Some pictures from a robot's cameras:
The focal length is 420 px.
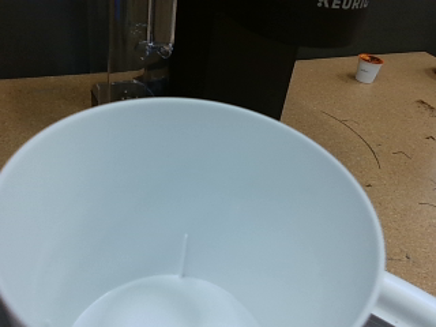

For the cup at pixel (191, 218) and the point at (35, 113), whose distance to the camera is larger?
the point at (35, 113)
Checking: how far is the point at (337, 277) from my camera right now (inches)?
about 3.7 inches
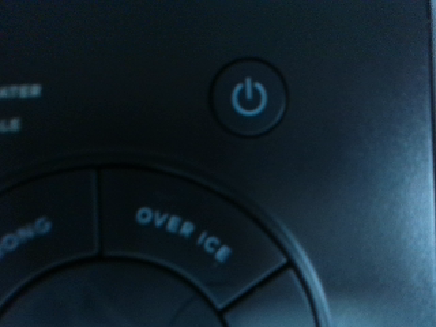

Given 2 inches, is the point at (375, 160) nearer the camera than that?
no
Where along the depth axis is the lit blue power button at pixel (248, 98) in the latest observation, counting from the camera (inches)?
about 2.6 inches
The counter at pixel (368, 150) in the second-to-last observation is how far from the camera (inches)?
about 24.2 inches
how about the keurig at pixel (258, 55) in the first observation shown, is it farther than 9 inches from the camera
yes
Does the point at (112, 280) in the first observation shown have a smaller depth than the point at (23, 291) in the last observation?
no
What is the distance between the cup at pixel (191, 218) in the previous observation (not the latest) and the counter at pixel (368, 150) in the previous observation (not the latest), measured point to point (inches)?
about 21.1 inches
